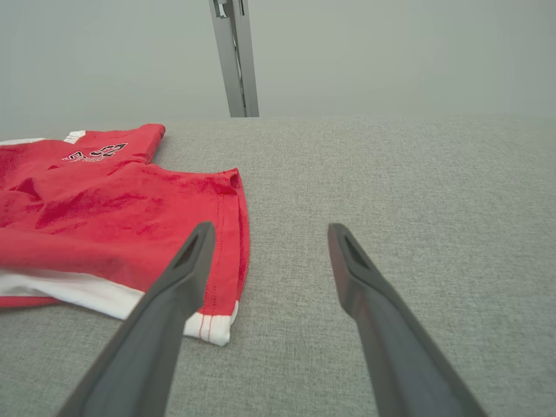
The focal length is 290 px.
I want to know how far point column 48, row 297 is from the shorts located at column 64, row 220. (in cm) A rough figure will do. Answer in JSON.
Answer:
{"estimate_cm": 6}
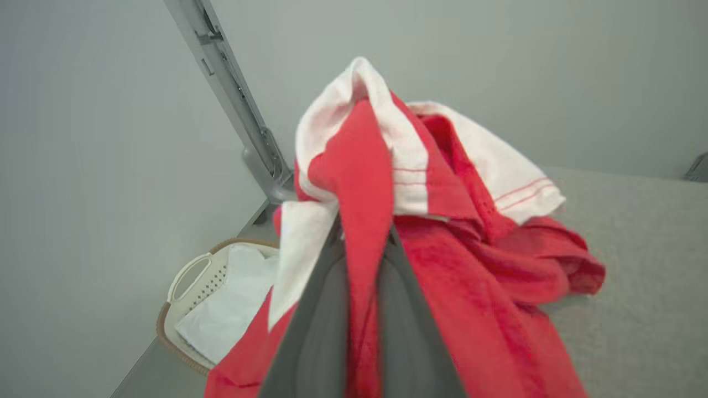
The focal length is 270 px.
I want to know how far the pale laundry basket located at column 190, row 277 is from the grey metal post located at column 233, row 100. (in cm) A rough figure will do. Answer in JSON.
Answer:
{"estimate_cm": 41}
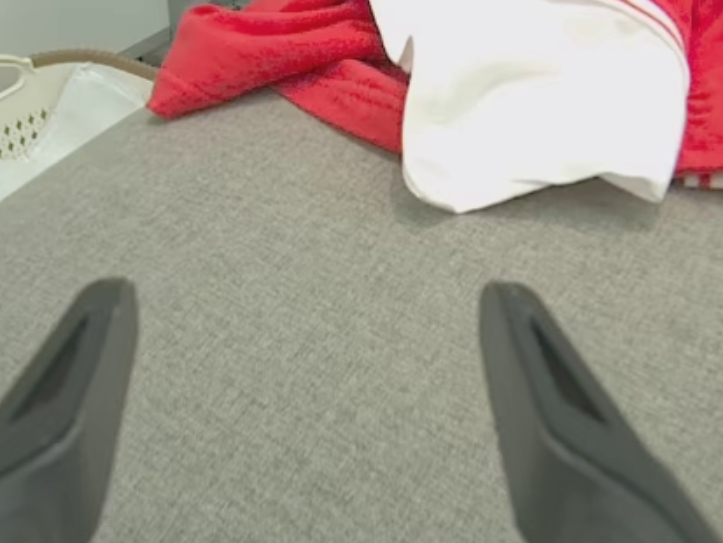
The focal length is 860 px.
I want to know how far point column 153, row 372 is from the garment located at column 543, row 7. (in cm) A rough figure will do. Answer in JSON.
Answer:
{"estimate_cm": 18}
